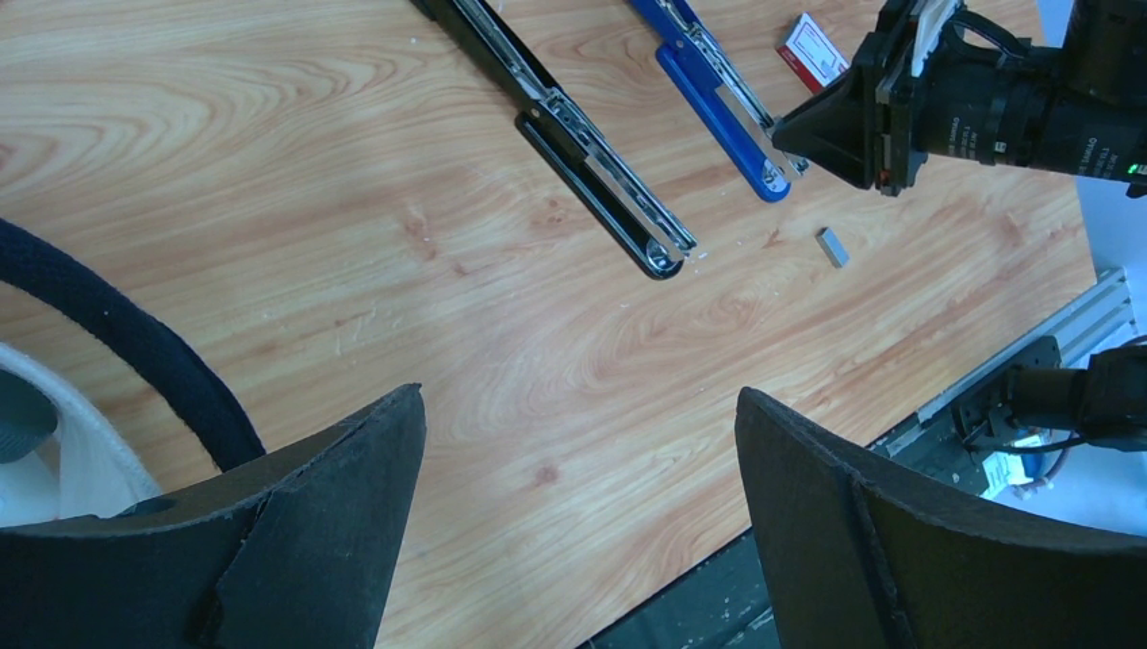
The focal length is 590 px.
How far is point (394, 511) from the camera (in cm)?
12.4
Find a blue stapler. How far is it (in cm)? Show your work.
Location: (694, 61)
Edge pixels: (694, 108), (739, 74)
Size in the image = √((739 − 694)² + (108 − 74)²) = 56 px
True size ≈ 3.9 cm
Depth = focal length × true size ÷ size in the image = 590 × 3.9 ÷ 56 = 41.1 cm
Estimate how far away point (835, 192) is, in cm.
51.0
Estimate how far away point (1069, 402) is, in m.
0.551
